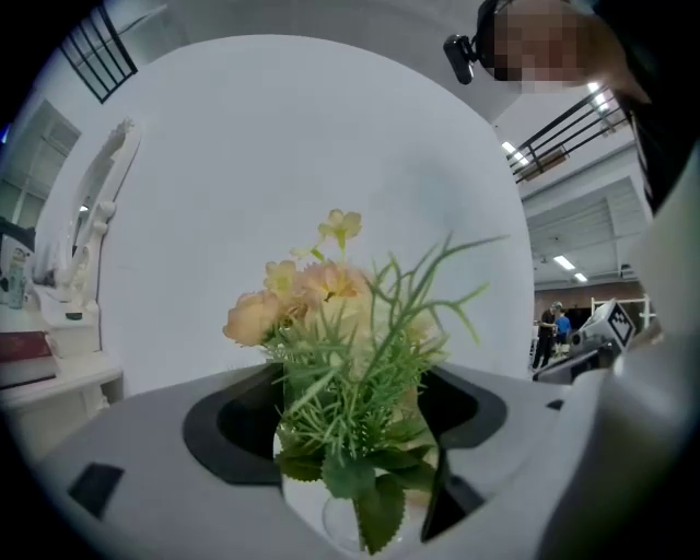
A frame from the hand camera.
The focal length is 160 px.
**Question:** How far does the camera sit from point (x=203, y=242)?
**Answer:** 25.3 cm

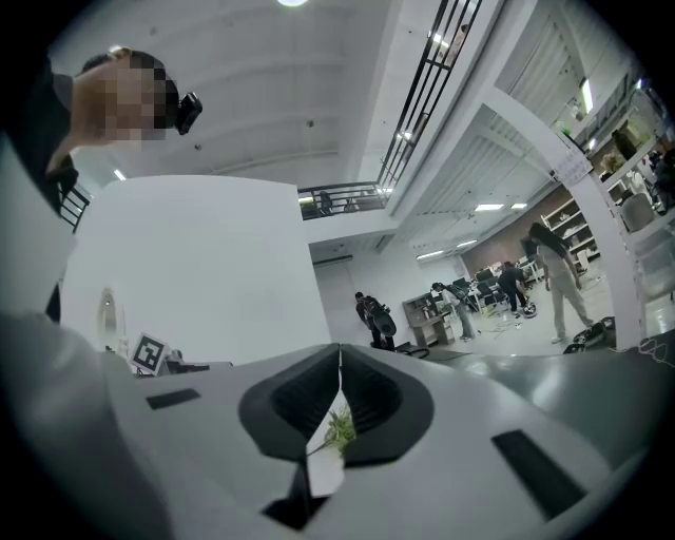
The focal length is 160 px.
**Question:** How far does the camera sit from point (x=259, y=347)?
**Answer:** 68.8 cm

